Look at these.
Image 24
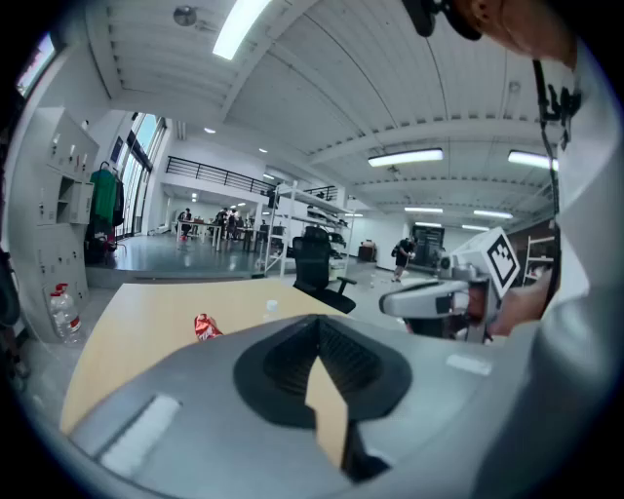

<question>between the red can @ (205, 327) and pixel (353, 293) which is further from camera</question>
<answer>The farther one is pixel (353, 293).</answer>
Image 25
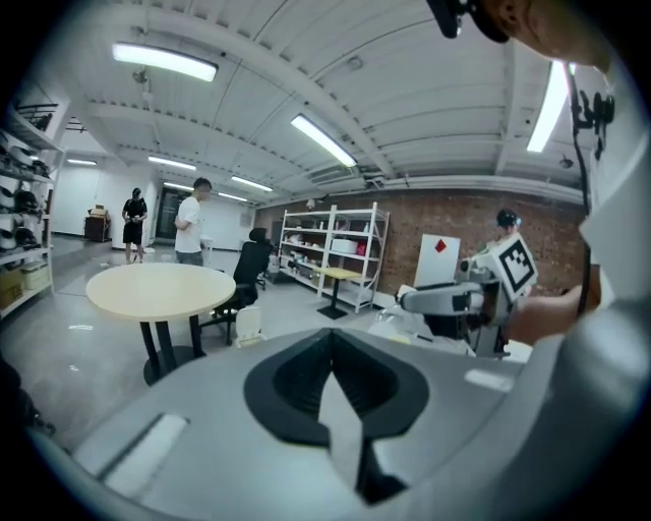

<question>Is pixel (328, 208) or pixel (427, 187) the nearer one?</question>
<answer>Closer: pixel (427, 187)</answer>
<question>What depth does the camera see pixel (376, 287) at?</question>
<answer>The camera is 9.5 ft from pixel (376, 287).</answer>
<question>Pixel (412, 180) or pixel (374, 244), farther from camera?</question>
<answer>It's pixel (374, 244).</answer>
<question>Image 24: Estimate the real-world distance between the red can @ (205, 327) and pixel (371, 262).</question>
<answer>Straight line: 18.3 ft.</answer>
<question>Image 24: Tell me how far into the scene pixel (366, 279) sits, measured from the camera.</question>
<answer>It's roughly 13.4 ft from the lens.</answer>
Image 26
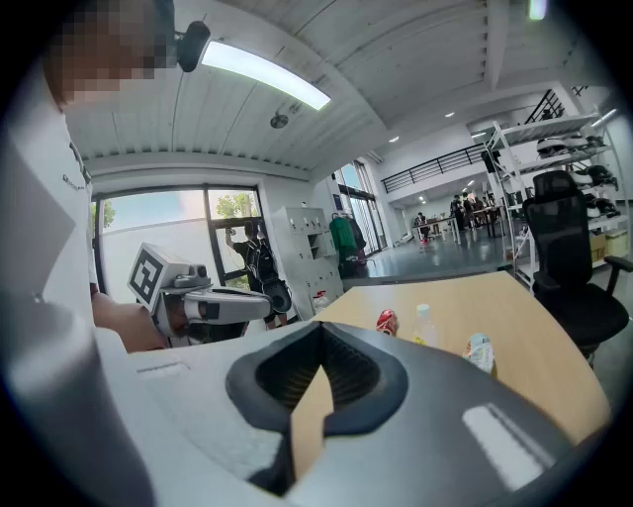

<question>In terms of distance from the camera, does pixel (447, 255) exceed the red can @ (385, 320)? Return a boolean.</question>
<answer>True</answer>
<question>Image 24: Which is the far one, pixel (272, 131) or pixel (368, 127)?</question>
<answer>Looks like pixel (272, 131).</answer>
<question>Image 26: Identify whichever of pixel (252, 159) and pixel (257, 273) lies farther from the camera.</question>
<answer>Pixel (252, 159), I'd say.</answer>
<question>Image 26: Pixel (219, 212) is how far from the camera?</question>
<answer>About 7.0 ft.</answer>
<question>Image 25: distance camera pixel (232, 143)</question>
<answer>That's 7.0 ft.</answer>
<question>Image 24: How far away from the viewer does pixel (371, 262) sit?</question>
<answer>It's roughly 17.4 ft from the lens.</answer>
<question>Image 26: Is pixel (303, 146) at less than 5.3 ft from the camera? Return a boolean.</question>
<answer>False</answer>
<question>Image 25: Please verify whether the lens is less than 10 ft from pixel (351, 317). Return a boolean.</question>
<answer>True</answer>
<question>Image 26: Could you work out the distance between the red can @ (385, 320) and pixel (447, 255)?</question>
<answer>Straight line: 10.1 ft.</answer>
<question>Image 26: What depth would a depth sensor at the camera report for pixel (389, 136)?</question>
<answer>It's 6.3 ft away.</answer>
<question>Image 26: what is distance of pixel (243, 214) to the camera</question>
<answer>Somewhere near 8.1 ft.</answer>
